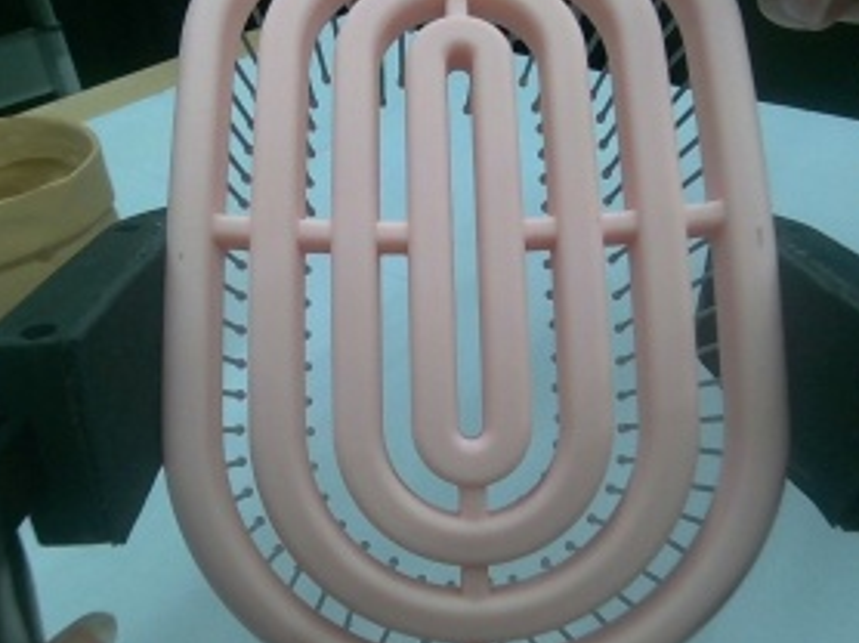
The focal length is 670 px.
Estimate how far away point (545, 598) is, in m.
0.075
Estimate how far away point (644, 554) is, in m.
0.074
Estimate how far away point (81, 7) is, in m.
1.656
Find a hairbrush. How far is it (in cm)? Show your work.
Position in the image: (477, 455)
Edge pixels: (168, 290), (777, 290)
Span in pixels = 777 - 168 = 609 px
Real span ≈ 6.8 cm
Depth = focal length * real span / span in pixels = 670 * 6.8 / 609 = 7.5 cm
